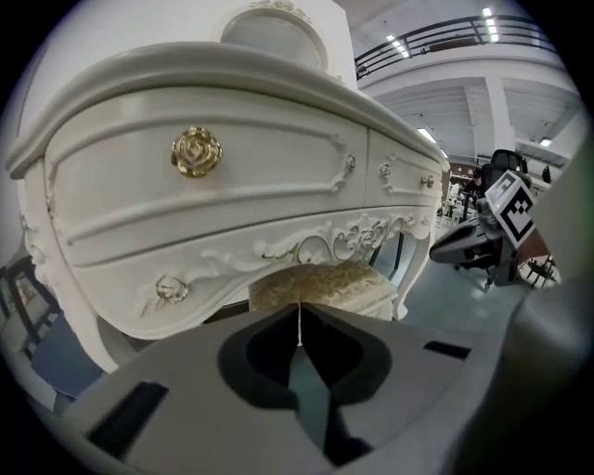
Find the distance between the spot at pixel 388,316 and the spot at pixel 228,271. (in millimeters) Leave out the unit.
431
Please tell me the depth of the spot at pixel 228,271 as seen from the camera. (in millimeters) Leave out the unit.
121
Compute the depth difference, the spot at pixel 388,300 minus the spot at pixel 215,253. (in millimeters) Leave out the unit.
182
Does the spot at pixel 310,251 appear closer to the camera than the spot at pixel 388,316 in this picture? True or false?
true
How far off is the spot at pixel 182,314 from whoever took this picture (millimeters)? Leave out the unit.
105
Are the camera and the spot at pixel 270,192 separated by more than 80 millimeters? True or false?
true
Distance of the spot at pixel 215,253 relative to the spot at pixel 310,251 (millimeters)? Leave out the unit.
104
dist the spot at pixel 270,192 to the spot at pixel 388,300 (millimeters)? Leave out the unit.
357
